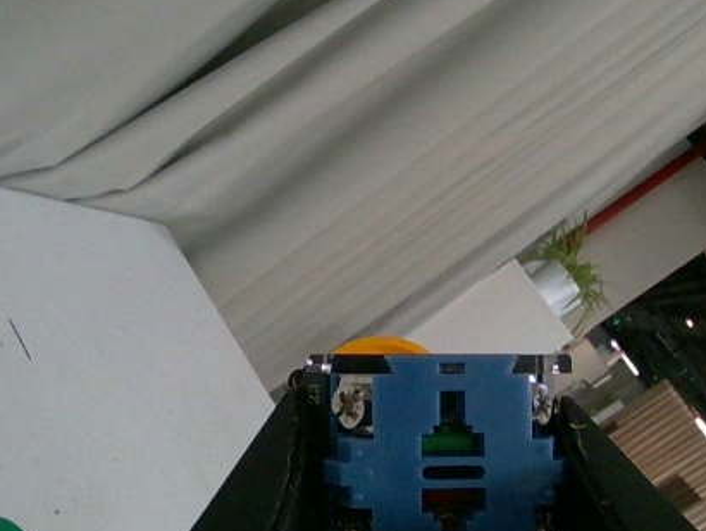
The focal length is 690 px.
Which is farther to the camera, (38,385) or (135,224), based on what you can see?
(135,224)

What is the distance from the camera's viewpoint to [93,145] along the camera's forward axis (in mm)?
641

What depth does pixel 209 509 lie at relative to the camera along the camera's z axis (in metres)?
0.073

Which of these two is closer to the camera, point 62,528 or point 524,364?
point 524,364

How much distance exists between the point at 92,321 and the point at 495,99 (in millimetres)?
587

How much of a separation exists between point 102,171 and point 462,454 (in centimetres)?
65.9

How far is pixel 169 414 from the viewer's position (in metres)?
0.677

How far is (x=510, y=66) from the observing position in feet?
2.860

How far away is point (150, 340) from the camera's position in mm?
727

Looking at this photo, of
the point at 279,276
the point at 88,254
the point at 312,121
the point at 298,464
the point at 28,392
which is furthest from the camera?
the point at 279,276

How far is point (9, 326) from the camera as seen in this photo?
540 millimetres

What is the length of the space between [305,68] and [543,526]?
668mm

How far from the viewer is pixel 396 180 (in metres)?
1.005

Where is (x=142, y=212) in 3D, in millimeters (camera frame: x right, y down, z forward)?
(-257, -64, 837)

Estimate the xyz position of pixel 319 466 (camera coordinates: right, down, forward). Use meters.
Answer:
(-0.004, 0.026, 0.089)

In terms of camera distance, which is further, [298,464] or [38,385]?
[38,385]

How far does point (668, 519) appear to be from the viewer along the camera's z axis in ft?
0.243

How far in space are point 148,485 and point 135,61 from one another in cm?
35.1

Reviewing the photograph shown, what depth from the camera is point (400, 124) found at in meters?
0.904

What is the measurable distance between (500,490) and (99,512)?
0.494 metres

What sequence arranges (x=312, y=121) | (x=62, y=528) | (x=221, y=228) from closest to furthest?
(x=62, y=528)
(x=312, y=121)
(x=221, y=228)

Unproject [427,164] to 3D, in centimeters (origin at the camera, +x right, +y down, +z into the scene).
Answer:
(11.1, -14.9, 101.7)

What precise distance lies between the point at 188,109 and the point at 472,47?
396 mm
